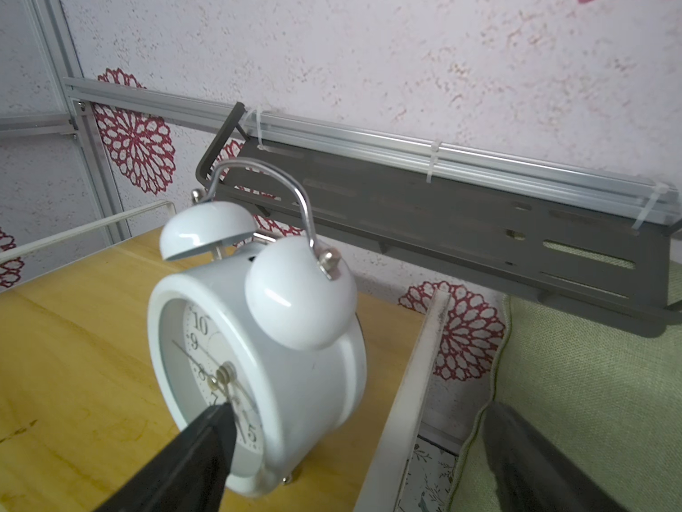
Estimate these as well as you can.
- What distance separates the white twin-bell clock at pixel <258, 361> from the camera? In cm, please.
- 8.9 centimetres
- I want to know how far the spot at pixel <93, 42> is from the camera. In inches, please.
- 21.5 inches
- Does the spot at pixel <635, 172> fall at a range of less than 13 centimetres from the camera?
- No
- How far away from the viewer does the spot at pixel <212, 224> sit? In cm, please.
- 11.5 centimetres
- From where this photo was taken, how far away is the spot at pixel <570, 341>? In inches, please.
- 10.9 inches
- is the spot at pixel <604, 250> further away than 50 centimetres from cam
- No
